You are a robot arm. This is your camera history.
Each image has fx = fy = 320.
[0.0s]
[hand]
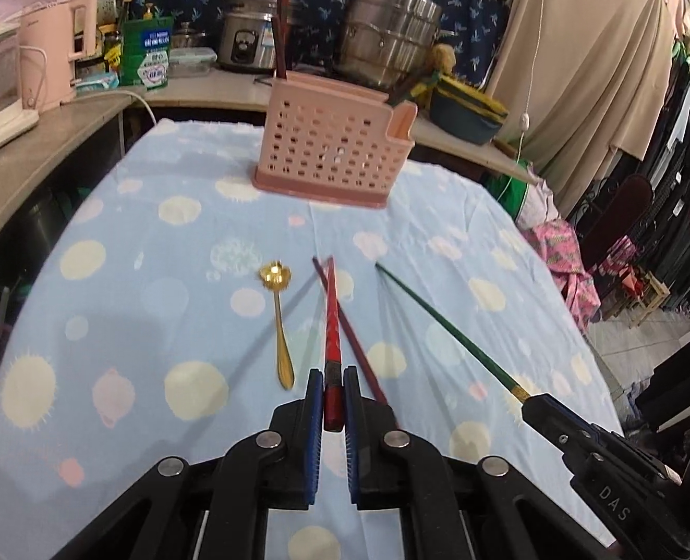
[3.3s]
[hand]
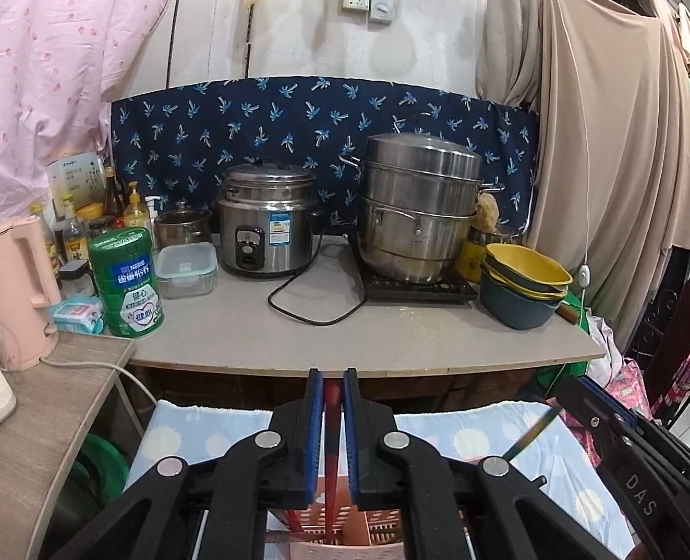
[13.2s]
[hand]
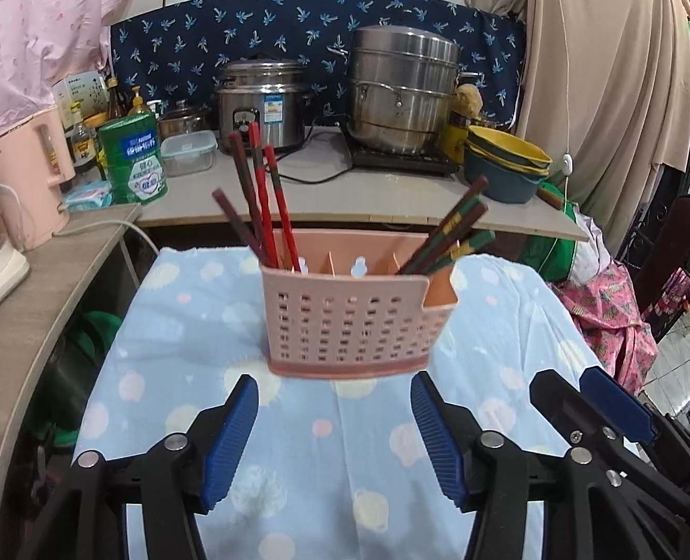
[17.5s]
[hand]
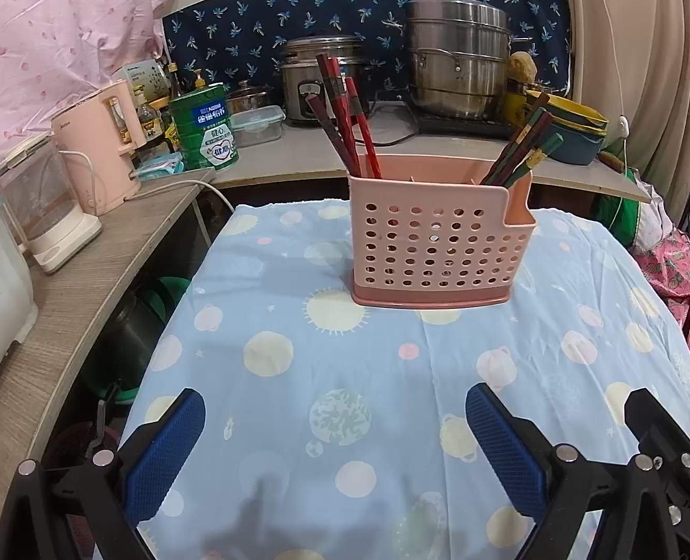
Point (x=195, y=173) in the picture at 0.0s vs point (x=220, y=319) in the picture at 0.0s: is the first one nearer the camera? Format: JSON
{"answer": false}
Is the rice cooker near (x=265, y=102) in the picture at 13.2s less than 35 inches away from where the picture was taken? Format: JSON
{"answer": true}
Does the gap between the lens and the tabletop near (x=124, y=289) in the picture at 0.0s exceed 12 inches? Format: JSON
{"answer": false}
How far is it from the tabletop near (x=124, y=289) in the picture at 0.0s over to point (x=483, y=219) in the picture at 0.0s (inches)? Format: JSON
{"answer_in": 21.5}
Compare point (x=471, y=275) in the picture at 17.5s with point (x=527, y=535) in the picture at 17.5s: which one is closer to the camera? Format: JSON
{"answer": "point (x=527, y=535) in the picture at 17.5s"}
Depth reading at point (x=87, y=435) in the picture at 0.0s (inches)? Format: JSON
{"answer_in": 5.7}
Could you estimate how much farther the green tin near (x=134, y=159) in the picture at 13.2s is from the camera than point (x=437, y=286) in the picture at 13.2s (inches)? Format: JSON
{"answer_in": 6.7}
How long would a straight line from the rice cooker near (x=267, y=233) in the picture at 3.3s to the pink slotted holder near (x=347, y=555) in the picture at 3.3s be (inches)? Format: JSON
{"answer_in": 25.3}
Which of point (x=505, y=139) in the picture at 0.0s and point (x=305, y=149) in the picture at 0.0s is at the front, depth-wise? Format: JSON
{"answer": "point (x=305, y=149) in the picture at 0.0s"}
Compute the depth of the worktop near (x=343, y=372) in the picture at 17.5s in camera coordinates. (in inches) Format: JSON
{"answer_in": 11.0}
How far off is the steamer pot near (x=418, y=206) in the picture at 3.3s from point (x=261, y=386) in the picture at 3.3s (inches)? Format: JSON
{"answer_in": 18.8}
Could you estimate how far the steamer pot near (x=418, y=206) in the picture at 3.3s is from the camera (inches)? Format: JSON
{"answer_in": 25.0}
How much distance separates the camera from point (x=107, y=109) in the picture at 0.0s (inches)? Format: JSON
{"answer_in": 15.1}
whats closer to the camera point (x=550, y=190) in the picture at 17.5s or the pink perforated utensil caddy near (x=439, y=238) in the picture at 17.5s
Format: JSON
{"answer": "pink perforated utensil caddy near (x=439, y=238) in the picture at 17.5s"}
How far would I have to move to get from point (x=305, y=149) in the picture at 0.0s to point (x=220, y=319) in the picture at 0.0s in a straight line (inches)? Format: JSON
{"answer_in": 8.9}
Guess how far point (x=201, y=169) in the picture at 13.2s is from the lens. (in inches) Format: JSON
{"answer_in": 27.4}
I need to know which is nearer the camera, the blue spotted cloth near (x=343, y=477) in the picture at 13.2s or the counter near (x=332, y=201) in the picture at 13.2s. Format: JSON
{"answer": "blue spotted cloth"}
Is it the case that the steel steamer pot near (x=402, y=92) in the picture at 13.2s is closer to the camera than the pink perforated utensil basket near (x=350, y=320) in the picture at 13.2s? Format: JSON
{"answer": false}
